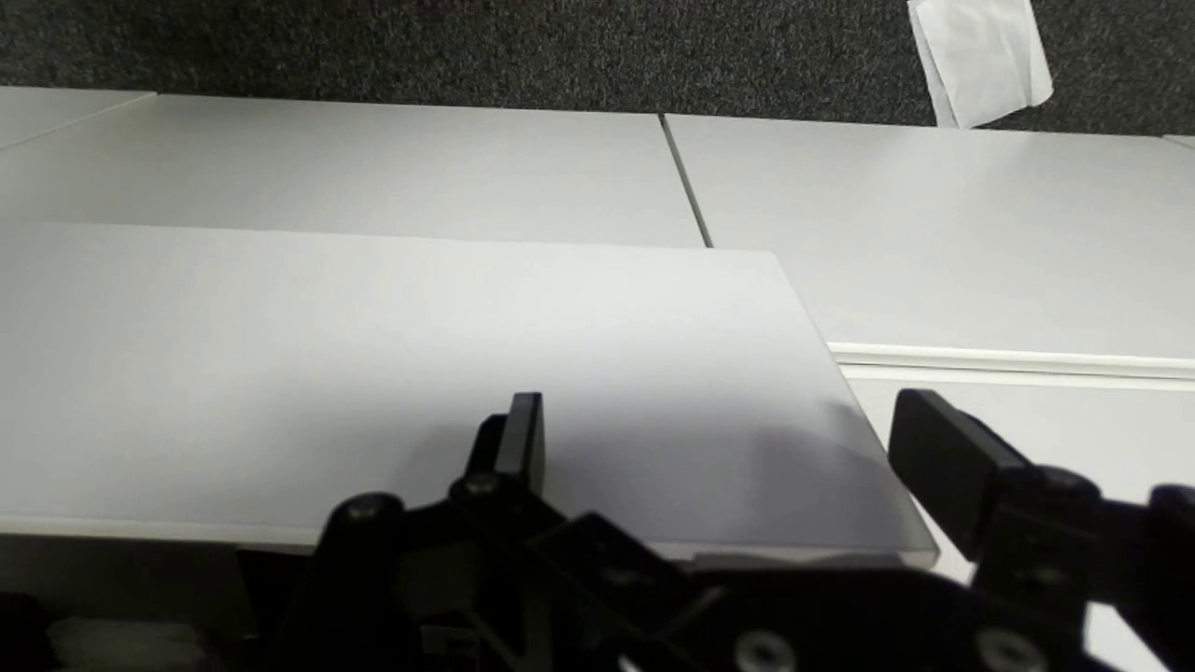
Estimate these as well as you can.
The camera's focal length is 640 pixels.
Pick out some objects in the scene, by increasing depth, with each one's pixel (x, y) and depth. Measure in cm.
1. white drawer cabinet: [931, 240]; 45.4 cm
2. white drawer cabinet: [475, 174]; 54.7 cm
3. white drawer cabinet: [26, 114]; 66.9 cm
4. white paper sheet: [983, 62]; 84.7 cm

